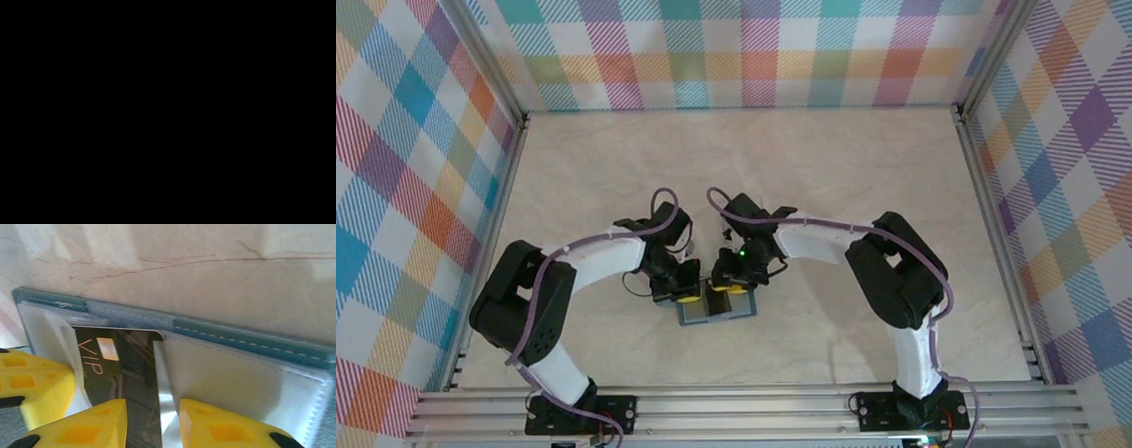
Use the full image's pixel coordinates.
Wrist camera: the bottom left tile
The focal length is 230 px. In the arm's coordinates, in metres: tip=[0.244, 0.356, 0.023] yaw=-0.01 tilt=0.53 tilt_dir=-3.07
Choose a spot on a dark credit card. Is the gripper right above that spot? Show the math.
Dark credit card: pixel (126, 365)
Spot straight below the gripper: (159, 401)
Offset right in the picture: about -0.015 m
Offset up in the picture: about 0.014 m
Picture right, in the arm's axes = (cos(yaw), sin(yaw)) = (cos(-0.01), sin(-0.01)) = (1.000, -0.010)
Picture up, in the arm's axes = (-sin(yaw), cos(yaw)) = (0.010, 1.000)
Move = offset right * picture right + offset up * picture up = -0.015 * (1.000, -0.010) + 0.014 * (0.010, 1.000) = (-0.015, 0.014) m
New position = tip + move = (0.244, 0.356) + (-0.015, 0.014) = (0.229, 0.370) m
Distance to move = sqrt((-0.015)^2 + 0.014^2) = 0.021 m
Lined up (within 0.02 m)? 0.021 >= 0.02, so no
